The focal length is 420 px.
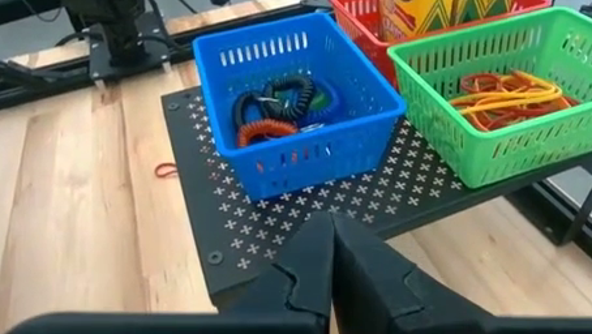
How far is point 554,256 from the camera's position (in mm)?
386

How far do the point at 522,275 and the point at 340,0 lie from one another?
29.6cm

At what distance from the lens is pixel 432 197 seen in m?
0.269

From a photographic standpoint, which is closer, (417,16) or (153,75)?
(417,16)

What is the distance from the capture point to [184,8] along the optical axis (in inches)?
116.66

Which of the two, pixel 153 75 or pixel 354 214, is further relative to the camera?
pixel 153 75

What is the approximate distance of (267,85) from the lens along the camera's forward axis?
33.3 cm

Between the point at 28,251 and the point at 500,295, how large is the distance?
1.519ft

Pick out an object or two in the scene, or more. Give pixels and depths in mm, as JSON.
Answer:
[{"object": "red basket", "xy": [365, 4], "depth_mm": 393}, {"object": "black perforated stand", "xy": [406, 185], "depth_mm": 279}]

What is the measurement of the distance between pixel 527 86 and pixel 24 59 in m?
0.817

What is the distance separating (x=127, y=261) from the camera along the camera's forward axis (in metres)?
0.423

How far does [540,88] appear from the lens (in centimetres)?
29.4

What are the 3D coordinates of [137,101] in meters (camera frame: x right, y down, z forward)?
(-0.237, -0.099, 0.629)

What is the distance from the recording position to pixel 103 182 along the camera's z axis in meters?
0.510

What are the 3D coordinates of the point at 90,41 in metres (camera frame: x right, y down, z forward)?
(-0.364, -0.223, 0.741)

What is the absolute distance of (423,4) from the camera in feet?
1.008

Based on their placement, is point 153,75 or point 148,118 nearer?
point 148,118

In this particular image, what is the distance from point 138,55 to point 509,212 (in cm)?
58.0
